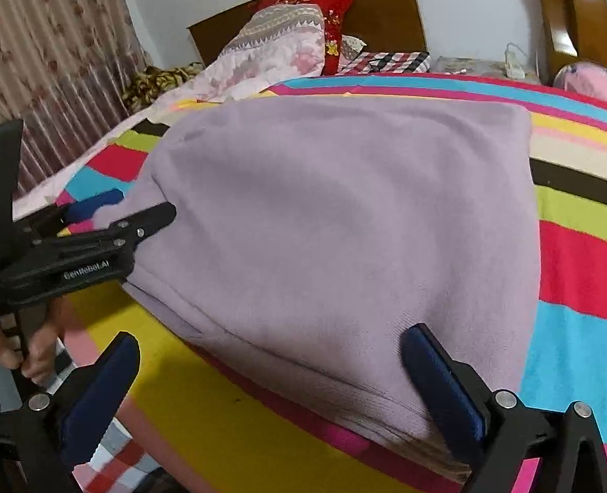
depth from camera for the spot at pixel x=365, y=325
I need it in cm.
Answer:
11.9
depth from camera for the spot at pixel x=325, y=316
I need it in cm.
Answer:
12.7
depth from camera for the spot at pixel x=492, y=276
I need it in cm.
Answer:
11.7
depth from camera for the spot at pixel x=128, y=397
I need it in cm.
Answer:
14.8
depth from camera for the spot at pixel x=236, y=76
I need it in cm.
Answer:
127.5
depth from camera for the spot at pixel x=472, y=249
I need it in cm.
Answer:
12.7
